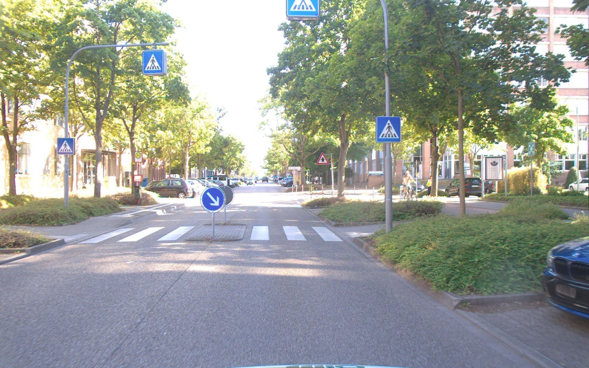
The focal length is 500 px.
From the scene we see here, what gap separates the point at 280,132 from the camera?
5405 cm

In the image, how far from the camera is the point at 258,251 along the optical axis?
35.8 ft

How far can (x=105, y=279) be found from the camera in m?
7.81

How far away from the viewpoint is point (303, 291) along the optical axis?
22.9 ft

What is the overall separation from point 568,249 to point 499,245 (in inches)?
59.2

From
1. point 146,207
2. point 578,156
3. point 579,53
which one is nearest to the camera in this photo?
point 579,53

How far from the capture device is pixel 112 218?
19.3 meters

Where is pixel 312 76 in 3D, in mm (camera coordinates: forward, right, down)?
(25378, 682, -5090)

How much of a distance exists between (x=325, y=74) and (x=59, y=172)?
30620mm

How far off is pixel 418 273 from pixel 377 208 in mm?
10662

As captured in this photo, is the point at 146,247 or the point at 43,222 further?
the point at 43,222

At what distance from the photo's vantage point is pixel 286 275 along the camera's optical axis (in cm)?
810

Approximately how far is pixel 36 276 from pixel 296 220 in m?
12.2

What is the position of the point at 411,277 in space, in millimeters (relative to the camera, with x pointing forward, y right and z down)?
(8153, 1848, 1508)

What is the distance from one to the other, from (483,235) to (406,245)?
1.70 metres

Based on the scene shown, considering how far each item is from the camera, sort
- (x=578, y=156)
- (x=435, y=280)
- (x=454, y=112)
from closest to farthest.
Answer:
(x=435, y=280)
(x=454, y=112)
(x=578, y=156)

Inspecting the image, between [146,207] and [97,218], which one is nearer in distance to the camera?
[97,218]

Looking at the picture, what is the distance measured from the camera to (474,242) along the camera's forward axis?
7.19 meters

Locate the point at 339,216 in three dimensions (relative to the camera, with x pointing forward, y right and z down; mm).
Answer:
(18547, 1494, 1283)

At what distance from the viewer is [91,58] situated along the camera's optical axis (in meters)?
21.0

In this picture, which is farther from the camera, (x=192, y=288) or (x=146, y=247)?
(x=146, y=247)

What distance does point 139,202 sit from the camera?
28.7 meters

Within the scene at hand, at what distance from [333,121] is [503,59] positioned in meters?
16.3
